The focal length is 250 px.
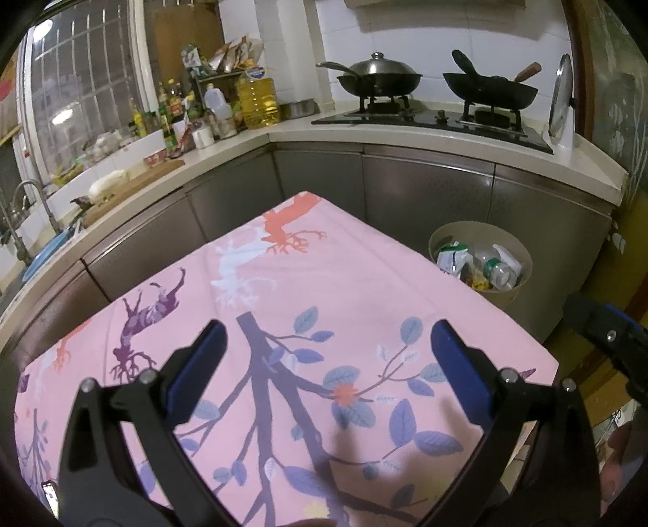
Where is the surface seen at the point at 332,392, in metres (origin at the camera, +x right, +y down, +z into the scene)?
(0.005, 0.145, 0.241)

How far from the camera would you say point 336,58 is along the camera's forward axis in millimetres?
986

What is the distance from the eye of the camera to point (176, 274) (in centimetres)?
43.1

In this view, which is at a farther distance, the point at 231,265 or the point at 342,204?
the point at 342,204

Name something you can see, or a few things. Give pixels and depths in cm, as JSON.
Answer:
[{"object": "grey cabinet fronts", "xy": [425, 191], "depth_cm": 63.2}, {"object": "pink printed cloth", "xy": [284, 324], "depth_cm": 31.5}, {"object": "gas hob", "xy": [438, 118], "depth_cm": 59.0}, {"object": "large oil bottle", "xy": [257, 101], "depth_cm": 93.3}]

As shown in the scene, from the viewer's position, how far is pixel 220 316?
33.6cm

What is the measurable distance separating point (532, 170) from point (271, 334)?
24.44 inches

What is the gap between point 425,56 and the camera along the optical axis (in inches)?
29.90

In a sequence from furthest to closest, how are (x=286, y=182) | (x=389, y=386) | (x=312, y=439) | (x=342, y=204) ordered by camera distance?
(x=286, y=182) > (x=342, y=204) > (x=389, y=386) > (x=312, y=439)

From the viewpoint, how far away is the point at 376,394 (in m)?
0.233

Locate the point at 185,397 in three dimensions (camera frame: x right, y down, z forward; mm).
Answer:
(-51, 50, 68)

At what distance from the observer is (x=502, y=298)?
334 millimetres

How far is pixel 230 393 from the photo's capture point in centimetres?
24.5

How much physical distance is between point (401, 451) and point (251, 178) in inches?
35.17

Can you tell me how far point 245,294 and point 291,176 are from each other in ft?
2.140

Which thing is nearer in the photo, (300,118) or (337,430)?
(337,430)

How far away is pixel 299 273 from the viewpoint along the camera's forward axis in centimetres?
38.5

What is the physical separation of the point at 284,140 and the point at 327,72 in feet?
2.053
